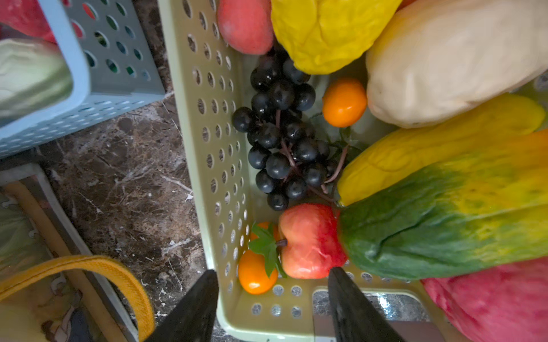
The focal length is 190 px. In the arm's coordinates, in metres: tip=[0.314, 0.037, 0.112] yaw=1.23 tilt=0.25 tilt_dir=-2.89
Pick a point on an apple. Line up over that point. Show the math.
Apple: at (311, 242)
Going straight down, the gripper lands at: (282, 215)
Offset right in the picture ≈ 0.023 m
Offset up in the picture ≈ -0.011 m
Picture right, in the arm's axes = (cos(yaw), sin(yaw)) = (cos(1.23), sin(1.23)) = (0.334, 0.942)
Picture up, in the arm's axes = (-sin(yaw), cos(yaw)) = (-0.942, 0.334)
Move = offset right × picture right + offset up × picture up = 0.023 × (0.334, 0.942) + (-0.011) × (-0.942, 0.334) = (0.018, 0.018) m
Goal = tip + move = (0.314, 0.037) + (0.018, 0.018) = (0.332, 0.055) m
Distance to move = √(0.018² + 0.018²) = 0.025 m
Lined up before moving (within 0.02 m)? 0.025 ≥ 0.02, so no
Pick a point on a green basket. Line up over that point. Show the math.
Green basket: at (207, 148)
Going straight down, the gripper lands at: (282, 215)
Offset right in the picture ≈ -0.042 m
Offset up in the picture ≈ 0.055 m
Picture right, in the arm's axes = (cos(yaw), sin(yaw)) = (cos(1.23), sin(1.23)) = (0.334, 0.942)
Picture up, in the arm's axes = (-sin(yaw), cos(yaw)) = (-0.942, 0.334)
Move = offset right × picture right + offset up × picture up = -0.042 × (0.334, 0.942) + 0.055 × (-0.942, 0.334) = (-0.066, -0.021) m
Goal = tip + move = (0.314, 0.037) + (-0.066, -0.021) = (0.248, 0.016) m
Distance to move = √((-0.066)² + (-0.021)²) = 0.069 m
Lined up before moving (within 0.02 m)? 0.069 ≥ 0.02, so no
